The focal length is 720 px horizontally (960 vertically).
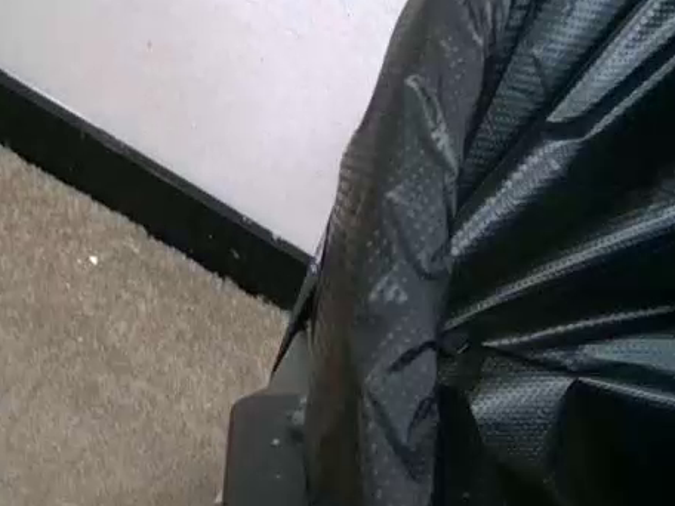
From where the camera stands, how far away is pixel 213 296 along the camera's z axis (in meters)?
0.639

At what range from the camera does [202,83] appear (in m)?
0.565

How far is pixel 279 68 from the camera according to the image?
55.5 cm

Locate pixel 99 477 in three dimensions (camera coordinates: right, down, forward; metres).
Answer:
(-0.172, 0.122, 0.503)

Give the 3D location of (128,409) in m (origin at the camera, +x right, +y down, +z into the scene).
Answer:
(-0.162, 0.090, 0.542)

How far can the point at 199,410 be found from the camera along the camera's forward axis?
574 millimetres

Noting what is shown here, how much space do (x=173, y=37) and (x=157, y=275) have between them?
15.8 cm

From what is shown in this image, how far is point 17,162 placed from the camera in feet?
1.977

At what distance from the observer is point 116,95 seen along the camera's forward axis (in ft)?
1.883

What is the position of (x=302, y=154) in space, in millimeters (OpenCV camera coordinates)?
(-29, -60, 592)

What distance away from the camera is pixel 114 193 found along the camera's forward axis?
614 millimetres

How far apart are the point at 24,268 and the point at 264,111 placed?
0.213 meters

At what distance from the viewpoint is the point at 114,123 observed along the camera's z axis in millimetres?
586

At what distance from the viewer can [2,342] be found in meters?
0.515

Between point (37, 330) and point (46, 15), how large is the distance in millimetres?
181

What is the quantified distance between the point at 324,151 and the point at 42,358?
0.826 ft

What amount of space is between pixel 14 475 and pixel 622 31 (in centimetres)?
44.0

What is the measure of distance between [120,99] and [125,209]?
0.080 m
